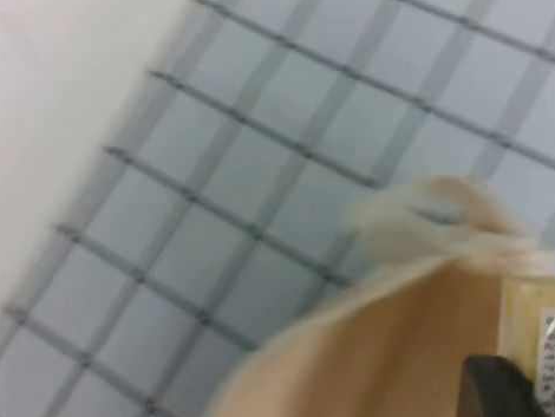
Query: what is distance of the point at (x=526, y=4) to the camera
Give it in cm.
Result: about 39.6 centimeters
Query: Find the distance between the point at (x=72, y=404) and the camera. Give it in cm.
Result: about 35.9 centimeters
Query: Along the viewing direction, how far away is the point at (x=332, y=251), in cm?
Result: about 35.9 centimeters
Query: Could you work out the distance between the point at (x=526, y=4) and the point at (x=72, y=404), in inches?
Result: about 12.6 inches
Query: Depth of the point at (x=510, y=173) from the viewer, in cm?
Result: about 36.6 centimeters
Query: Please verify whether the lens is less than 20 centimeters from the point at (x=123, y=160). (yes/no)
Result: no
